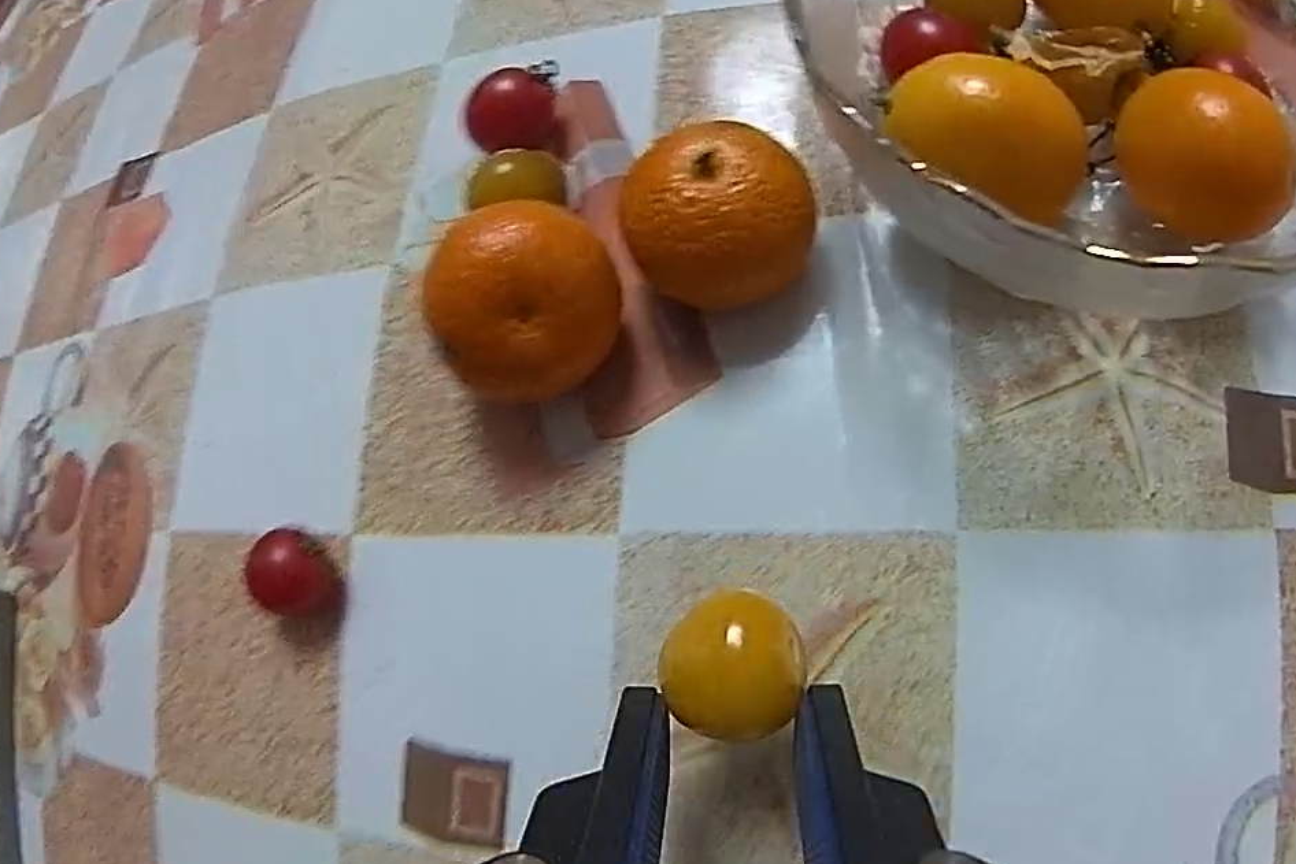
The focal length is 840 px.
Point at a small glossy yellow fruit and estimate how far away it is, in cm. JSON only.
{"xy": [732, 664], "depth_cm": 11.6}
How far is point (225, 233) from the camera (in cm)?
20.8
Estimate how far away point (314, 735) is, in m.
0.17
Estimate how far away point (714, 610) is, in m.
0.12
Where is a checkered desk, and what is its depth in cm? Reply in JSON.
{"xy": [1091, 608], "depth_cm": 13.9}
